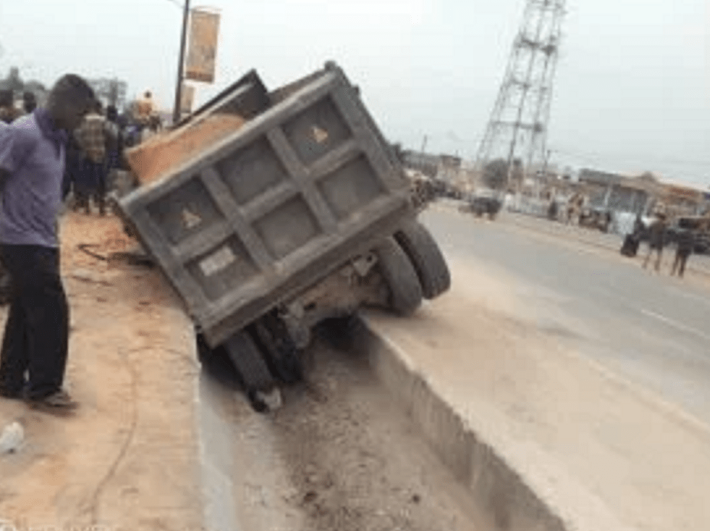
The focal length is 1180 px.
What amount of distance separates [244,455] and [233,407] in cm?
127

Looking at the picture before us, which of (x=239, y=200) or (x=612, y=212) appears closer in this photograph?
(x=239, y=200)

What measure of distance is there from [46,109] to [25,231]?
0.69m

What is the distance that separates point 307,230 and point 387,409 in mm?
1652

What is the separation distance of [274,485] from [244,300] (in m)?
1.69

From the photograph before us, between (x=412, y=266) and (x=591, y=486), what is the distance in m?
5.05

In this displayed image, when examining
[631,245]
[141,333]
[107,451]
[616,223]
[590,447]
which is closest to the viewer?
[107,451]

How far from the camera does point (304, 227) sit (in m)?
10.0

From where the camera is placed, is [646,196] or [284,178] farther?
[646,196]

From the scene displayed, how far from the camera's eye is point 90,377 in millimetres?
7991

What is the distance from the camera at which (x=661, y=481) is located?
753cm

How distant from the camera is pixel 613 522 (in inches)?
252

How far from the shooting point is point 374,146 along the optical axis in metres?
10.1

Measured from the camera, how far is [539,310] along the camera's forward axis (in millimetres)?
16914

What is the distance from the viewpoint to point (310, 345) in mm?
12294

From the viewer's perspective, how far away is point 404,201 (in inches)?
401

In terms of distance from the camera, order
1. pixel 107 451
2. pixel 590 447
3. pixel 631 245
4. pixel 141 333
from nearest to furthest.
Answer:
pixel 107 451 < pixel 590 447 < pixel 141 333 < pixel 631 245

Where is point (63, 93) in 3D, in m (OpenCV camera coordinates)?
(-1.63, -0.96, 6.59)

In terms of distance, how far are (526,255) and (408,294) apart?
724 inches

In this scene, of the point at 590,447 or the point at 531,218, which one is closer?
the point at 590,447

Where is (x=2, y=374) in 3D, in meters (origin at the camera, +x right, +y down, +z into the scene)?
(-2.07, 0.64, 6.94)

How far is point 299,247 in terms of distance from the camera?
996 centimetres

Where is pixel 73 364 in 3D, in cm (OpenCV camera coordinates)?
(-195, 69, 818)
